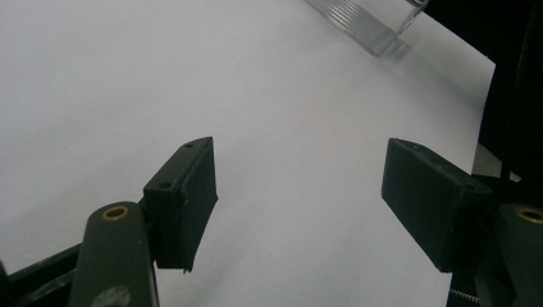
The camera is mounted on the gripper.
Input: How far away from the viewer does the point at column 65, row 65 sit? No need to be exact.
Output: About 19 centimeters.
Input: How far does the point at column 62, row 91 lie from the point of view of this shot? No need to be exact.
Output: About 18 centimeters.
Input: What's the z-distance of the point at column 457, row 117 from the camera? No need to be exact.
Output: About 33 centimeters.
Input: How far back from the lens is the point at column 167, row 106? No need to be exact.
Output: About 20 centimeters.
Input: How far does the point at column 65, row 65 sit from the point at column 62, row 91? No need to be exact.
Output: About 2 centimeters.
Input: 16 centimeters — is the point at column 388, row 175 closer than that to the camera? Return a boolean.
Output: True
